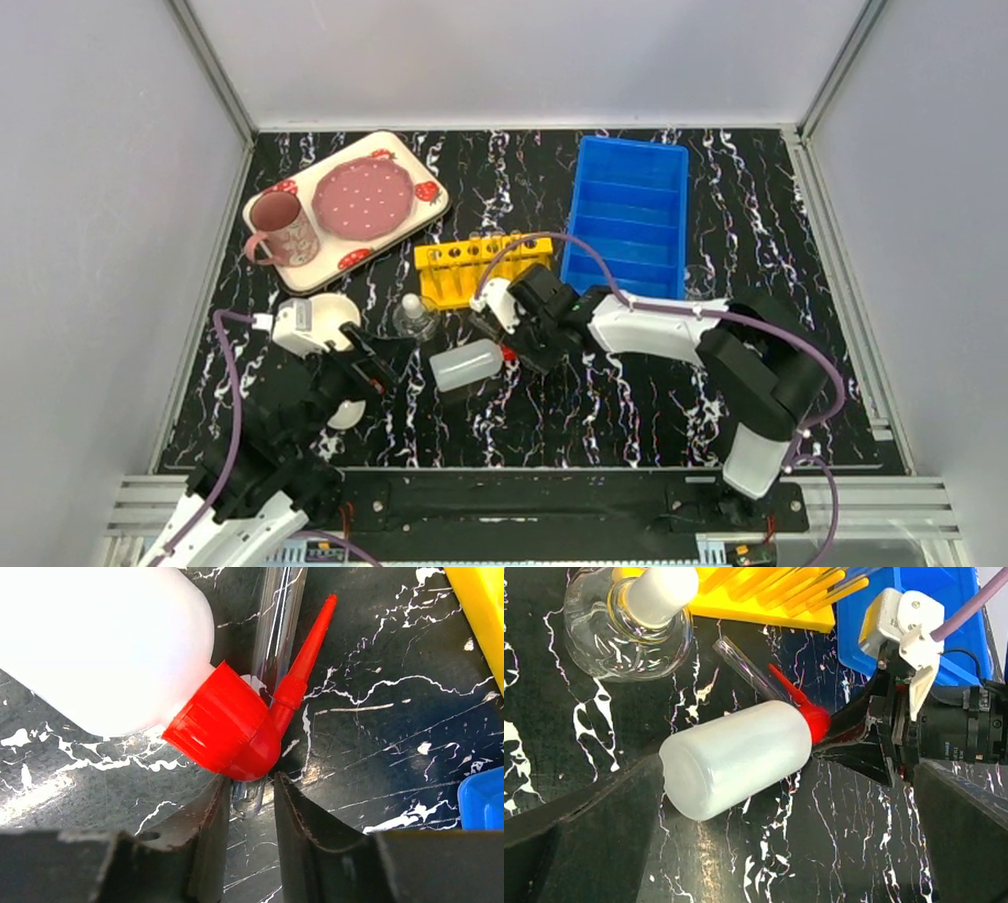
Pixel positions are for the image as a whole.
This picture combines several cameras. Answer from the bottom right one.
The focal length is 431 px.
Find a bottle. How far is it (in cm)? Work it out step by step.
Location: (734, 759)
Edge pixels: (719, 717), (751, 795)
Size in the image = √((751 − 719)² + (795 − 717)²) = 84 px
Real size ≈ 5.8 cm
Distance = focal length × real size / size in the image = 431 × 5.8 / 84 = 29.8 cm
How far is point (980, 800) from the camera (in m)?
0.103
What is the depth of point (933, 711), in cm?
30.5
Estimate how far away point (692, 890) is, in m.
0.290
